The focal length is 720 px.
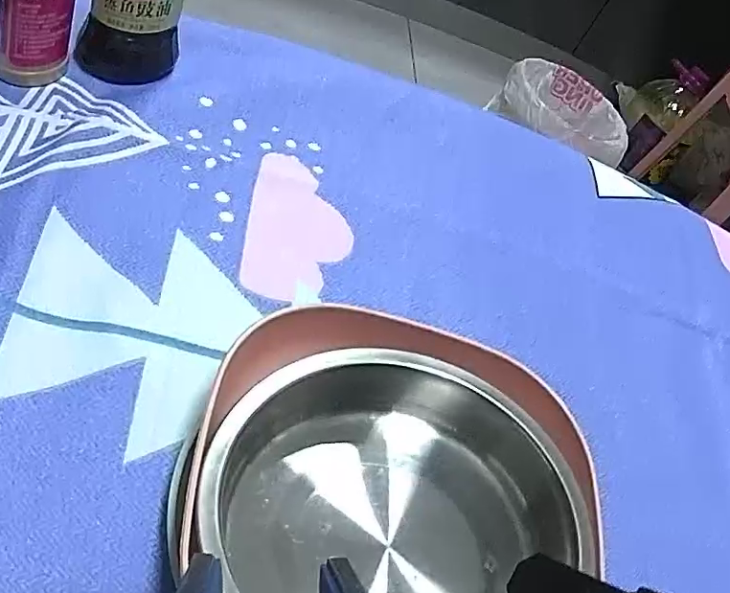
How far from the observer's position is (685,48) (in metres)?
1.525

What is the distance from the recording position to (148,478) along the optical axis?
0.212 metres

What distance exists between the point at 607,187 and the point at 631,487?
0.670ft

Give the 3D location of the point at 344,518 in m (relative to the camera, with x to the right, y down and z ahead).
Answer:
(-0.005, 0.061, 0.192)

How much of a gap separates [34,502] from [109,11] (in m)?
0.224

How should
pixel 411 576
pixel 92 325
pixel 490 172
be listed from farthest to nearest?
pixel 490 172
pixel 92 325
pixel 411 576

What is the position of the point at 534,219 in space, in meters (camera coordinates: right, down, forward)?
(0.090, -0.042, 0.377)

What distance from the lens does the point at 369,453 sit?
0.207 metres

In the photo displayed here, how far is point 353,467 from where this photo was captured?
0.666 feet

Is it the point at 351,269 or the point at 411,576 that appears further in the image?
the point at 351,269

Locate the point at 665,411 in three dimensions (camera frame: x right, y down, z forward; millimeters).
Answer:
(151, 52, 334)

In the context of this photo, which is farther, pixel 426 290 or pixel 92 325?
pixel 426 290

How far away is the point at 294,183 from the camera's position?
0.320 m

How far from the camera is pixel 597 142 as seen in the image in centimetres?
116.1

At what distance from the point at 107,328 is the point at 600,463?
0.686 feet

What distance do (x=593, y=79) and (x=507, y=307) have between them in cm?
149.5

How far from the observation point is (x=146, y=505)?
8.14 inches

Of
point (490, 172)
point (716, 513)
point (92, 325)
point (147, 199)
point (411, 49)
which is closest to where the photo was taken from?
point (92, 325)

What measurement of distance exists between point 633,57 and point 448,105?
1.382m

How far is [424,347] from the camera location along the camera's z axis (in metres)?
0.227

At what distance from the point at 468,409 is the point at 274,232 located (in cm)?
12.3

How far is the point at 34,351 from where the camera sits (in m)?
0.222

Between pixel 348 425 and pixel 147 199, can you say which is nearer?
pixel 348 425
